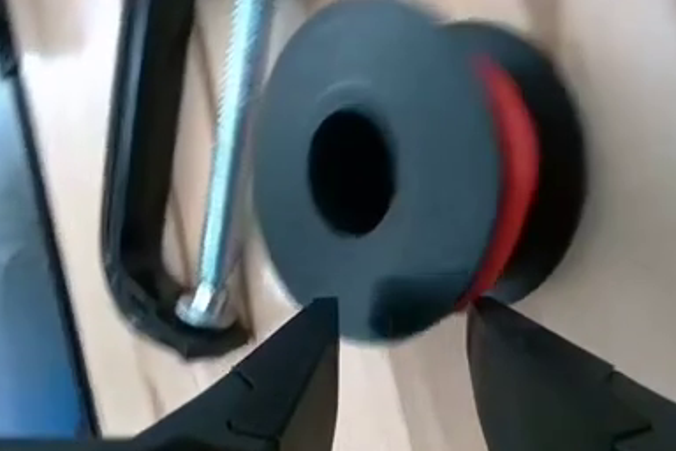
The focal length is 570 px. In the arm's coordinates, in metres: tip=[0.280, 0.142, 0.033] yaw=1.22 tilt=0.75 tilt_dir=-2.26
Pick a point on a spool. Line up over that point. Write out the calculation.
Spool: at (419, 155)
Where the gripper would land: (408, 317)
Gap right in the picture ≈ 0.003 m
Gap up in the picture ≈ 0.031 m
Picture right, in the arm's axes = (cos(yaw), sin(yaw)) = (cos(1.22), sin(1.22)) = (0.344, 0.939)
Picture up, in the arm's axes = (-sin(yaw), cos(yaw)) = (-0.939, 0.344)
Move = gap right * picture right + gap up * picture up = 0.003 * (0.344, 0.939) + 0.031 * (-0.939, 0.344) = (-0.028, 0.013) m
Goal = tip + move = (0.280, 0.142) + (-0.028, 0.013) = (0.252, 0.155) m
Length of the move = sqrt((-0.028)^2 + 0.013^2) = 0.031 m
Lined up already (within 0.02 m)? 0.031 >= 0.02, so no
